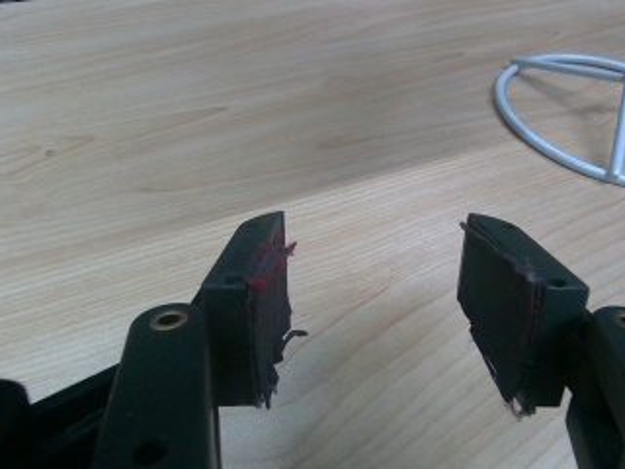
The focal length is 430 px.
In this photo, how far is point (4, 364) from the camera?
0.149m

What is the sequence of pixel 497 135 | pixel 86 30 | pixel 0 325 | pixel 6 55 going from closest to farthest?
pixel 0 325
pixel 497 135
pixel 6 55
pixel 86 30

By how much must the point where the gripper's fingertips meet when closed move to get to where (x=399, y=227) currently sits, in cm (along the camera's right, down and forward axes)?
(2.3, -0.5, 7.9)

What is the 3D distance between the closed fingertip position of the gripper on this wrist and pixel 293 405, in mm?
65

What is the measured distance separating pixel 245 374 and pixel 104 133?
7.78 inches

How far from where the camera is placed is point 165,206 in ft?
0.646

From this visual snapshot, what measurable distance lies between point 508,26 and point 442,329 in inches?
11.39

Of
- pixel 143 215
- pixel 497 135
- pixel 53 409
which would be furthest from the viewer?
pixel 497 135

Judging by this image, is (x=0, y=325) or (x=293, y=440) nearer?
(x=293, y=440)

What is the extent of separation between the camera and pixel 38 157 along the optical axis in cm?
21.7

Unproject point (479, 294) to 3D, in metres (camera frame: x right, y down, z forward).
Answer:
(0.037, 0.013, 0.093)

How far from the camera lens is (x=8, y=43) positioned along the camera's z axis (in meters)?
0.291

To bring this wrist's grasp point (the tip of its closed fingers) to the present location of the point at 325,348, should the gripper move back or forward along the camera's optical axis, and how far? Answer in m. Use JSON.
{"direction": "forward", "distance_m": 0.041}

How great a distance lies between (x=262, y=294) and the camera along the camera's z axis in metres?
0.079

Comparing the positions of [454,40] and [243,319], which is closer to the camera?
[243,319]

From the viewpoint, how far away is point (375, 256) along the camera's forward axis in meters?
0.179

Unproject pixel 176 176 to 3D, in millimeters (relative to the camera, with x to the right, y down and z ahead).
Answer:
(-65, -28, 210)

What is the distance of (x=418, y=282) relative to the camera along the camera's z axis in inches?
6.73

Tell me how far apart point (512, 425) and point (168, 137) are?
0.205 m

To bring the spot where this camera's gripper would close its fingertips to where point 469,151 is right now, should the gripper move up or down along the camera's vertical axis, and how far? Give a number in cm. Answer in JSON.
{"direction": "up", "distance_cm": 4.7}

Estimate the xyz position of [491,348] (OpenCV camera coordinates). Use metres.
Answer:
(0.038, 0.024, 0.088)

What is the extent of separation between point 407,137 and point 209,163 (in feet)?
0.350

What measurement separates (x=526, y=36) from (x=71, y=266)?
0.344 metres

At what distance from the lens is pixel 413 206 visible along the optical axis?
0.652ft

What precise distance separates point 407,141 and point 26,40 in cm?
26.6

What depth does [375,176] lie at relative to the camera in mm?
212
